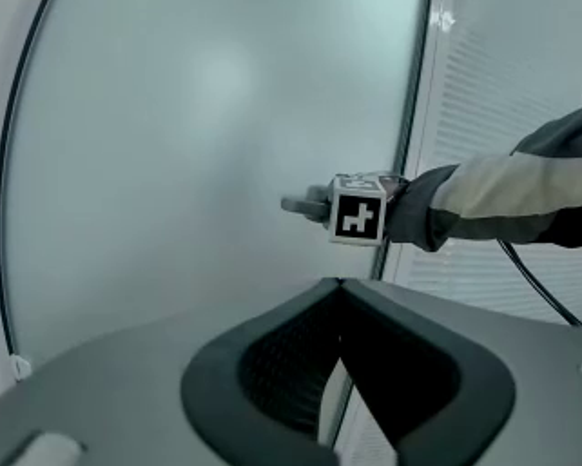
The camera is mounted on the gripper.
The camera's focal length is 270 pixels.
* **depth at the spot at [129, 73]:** 46.1 cm
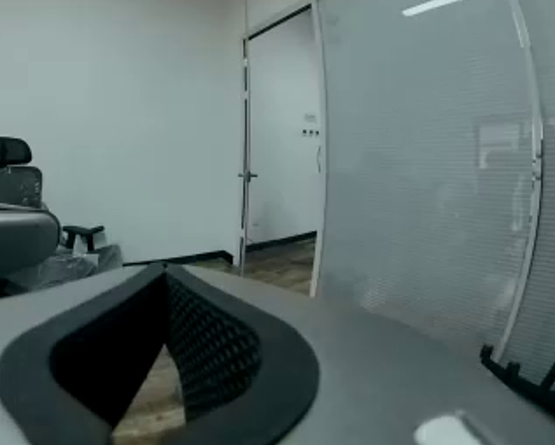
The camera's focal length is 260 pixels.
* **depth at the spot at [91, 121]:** 163.3 cm
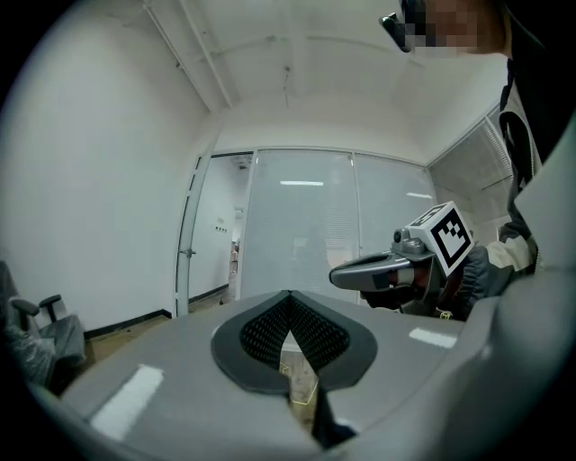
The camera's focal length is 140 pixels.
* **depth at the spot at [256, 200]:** 146.3 cm
